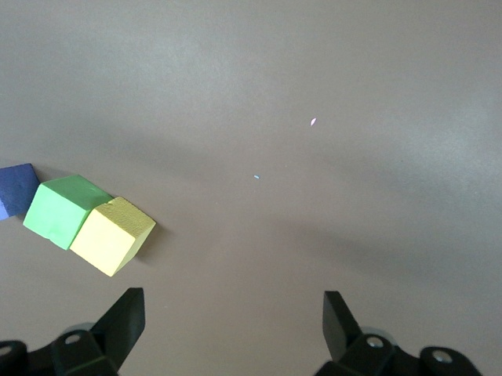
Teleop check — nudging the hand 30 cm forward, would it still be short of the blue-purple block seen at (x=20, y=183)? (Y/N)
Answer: N
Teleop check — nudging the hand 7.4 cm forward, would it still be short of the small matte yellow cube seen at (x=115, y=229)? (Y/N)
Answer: Y
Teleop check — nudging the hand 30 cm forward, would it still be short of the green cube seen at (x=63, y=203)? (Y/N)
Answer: N
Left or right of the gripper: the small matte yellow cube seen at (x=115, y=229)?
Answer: left
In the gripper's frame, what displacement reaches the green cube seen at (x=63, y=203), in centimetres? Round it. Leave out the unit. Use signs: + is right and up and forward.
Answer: (-20, 3, 18)
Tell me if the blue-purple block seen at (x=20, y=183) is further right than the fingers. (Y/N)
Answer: N
